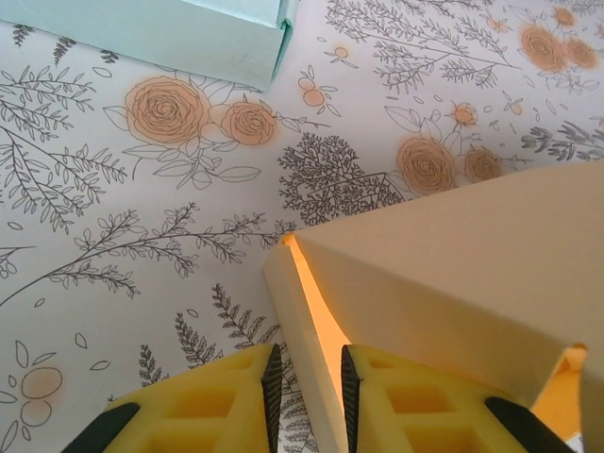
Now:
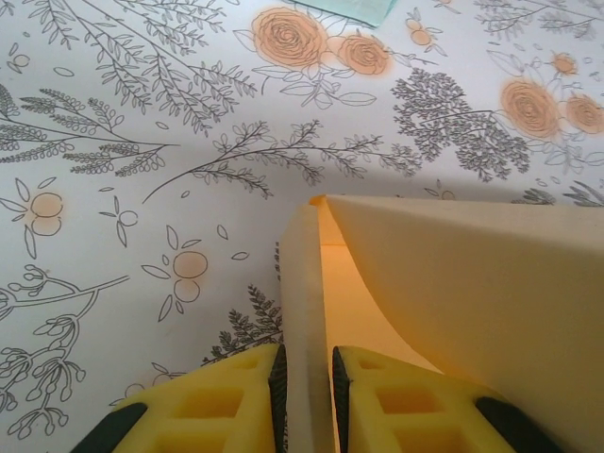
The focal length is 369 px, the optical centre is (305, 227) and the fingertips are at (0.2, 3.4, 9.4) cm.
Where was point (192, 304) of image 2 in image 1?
[41, 428]
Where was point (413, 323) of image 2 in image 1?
out of view
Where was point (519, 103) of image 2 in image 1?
[415, 161]
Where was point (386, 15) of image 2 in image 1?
[272, 79]
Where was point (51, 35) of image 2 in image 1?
out of view
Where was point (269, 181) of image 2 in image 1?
[136, 278]
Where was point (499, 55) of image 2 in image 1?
[397, 110]
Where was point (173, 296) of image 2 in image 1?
[19, 422]
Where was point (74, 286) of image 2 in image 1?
out of view
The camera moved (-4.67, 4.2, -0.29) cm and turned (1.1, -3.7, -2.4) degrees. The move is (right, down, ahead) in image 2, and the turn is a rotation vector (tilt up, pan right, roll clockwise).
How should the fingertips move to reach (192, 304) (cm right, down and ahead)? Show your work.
In image 1: (41, 428)
Lens distortion: small
Corrected for the turn = (41, 428) rotated by (-1.1, 3.7, 2.4) degrees = (65, 418)
Parallax in x = 65 - 192 = -127 px
Pixels from centre = 65 - 305 = -240 px
Depth = (focal length * move right - pixels from centre * move ahead) / parallax = (369 * (-4.67) - (-240) * (-0.29)) / (-127) = (-1723.23 - 69.6) / (-127) = -1792.83 / (-127) = 14.1 cm
Right of the camera = (x - centre x) * depth / focal length = (192 - 305) * 14.1 / 369 = -4.3 cm
Down from the camera = (y - centre y) * depth / focal length = (304 - 227) * 14.1 / 369 = 2.9 cm
Offset = (right, down, depth) - fingertips = (-4.3, 2.9, 14.1) - (0.2, 3.4, 9.4) = (-4.5, -0.5, 4.7) cm
Between the fingers? no
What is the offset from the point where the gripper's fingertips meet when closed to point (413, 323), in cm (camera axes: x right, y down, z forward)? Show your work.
In image 1: out of view, so can't triangulate
Estimated depth ≈ 9.3 cm
Right of the camera = (x - centre x) * depth / focal length = (413 - 305) * 9.3 / 369 = 2.7 cm
Down from the camera = (y - centre y) * depth / focal length = (323 - 227) * 9.3 / 369 = 2.4 cm
Offset = (right, down, depth) - fingertips = (2.7, 2.4, 9.3) - (0.2, 3.4, 9.4) = (2.5, -1.0, -0.1) cm
Between the fingers? maybe
